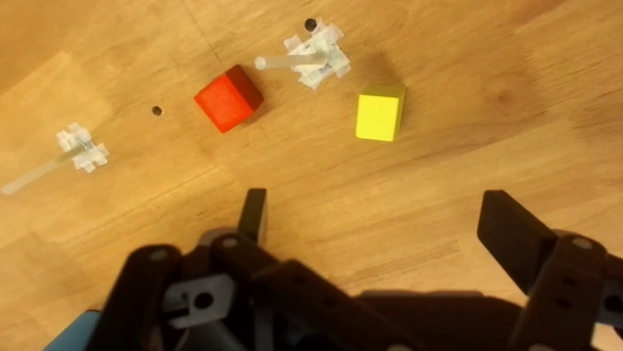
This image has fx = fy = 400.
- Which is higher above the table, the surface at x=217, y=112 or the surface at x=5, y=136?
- the surface at x=217, y=112
